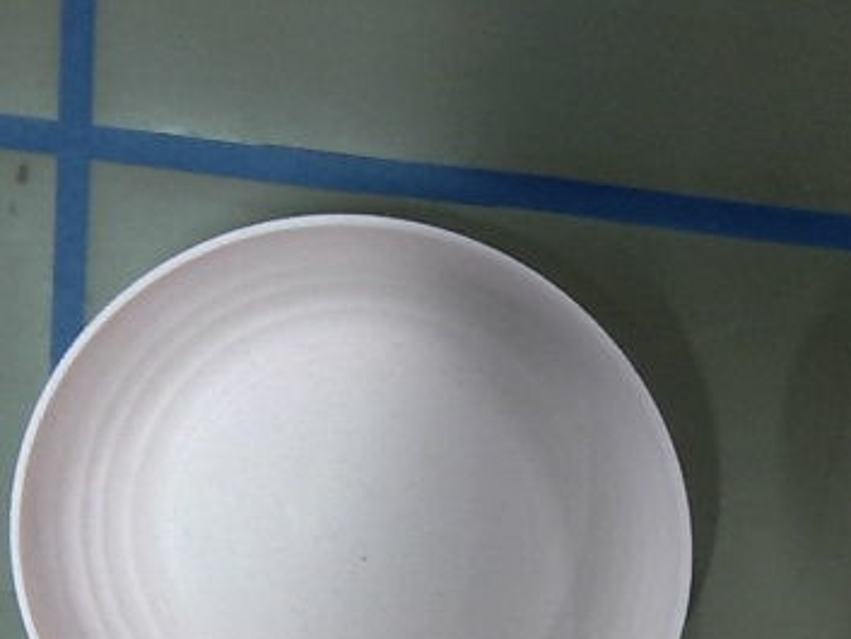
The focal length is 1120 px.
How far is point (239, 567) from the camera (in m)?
0.351
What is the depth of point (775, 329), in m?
0.330
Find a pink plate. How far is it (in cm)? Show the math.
Location: (348, 488)
Edges: (26, 619), (649, 399)
Apparent size = √((649 − 26)² + (619 − 399)²) = 661 px
Real size ≈ 19.5 cm
Depth = focal length × real size / apparent size = 1120 × 19.5 / 661 = 33.0 cm
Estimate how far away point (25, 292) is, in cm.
33.7
